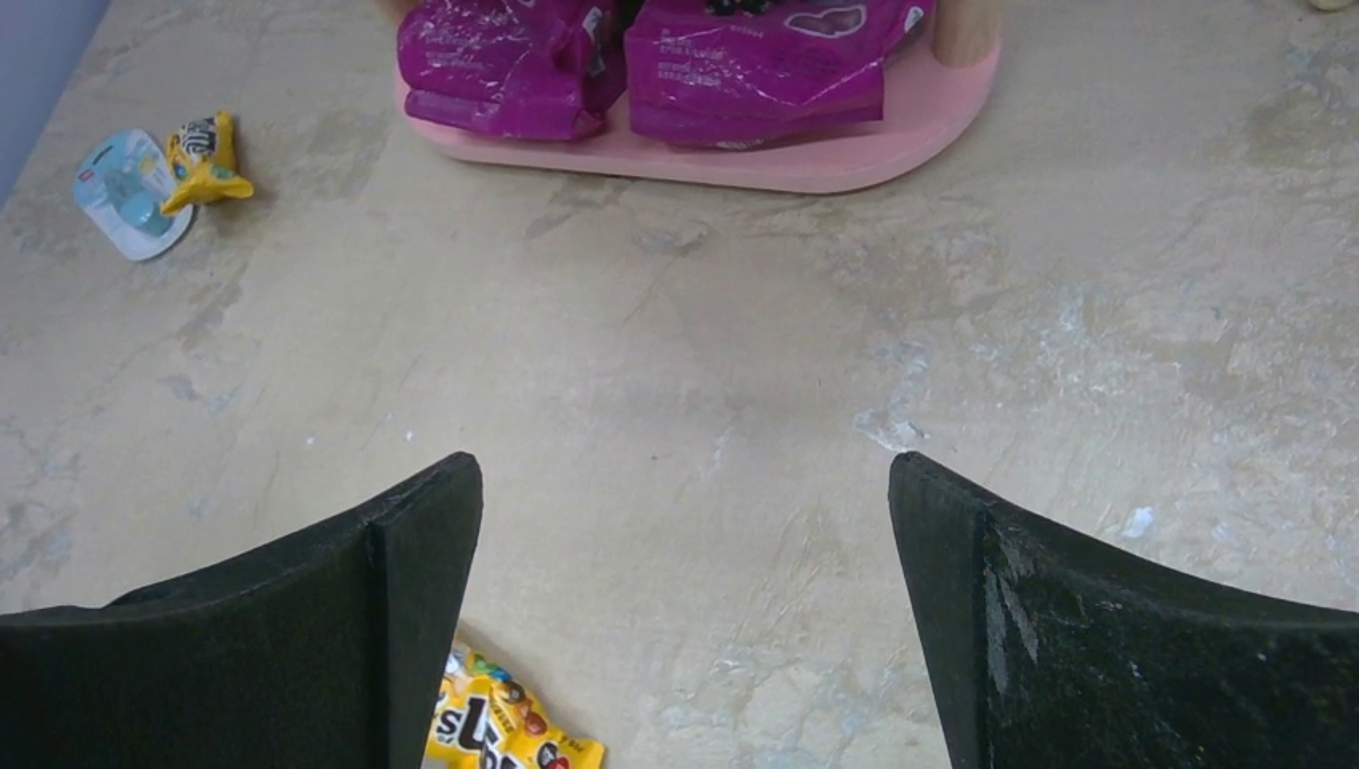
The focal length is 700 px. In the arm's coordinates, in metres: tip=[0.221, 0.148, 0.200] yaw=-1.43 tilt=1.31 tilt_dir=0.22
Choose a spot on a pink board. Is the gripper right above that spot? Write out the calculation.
Pink board: at (861, 156)
Where the gripper would land: (804, 588)
Error right in the picture ~ 0.047 m
Error up in the picture ~ 0.211 m
Picture right, in the arm's axes = (cos(yaw), sin(yaw)) = (cos(-1.43), sin(-1.43)) = (0.140, -0.990)
Picture up, in the arm's axes = (-sin(yaw), cos(yaw)) = (0.990, 0.140)
Move = error right * picture right + error up * picture up = 0.047 * (0.140, -0.990) + 0.211 * (0.990, 0.140) = (0.215, -0.017) m
New position = tip + move = (0.221, 0.148) + (0.215, -0.017) = (0.436, 0.131) m
Length of the move = sqrt(0.215**2 + (-0.017)**2) = 0.216 m
Lined up (within 0.02 m)? 0.216 >= 0.02, so no
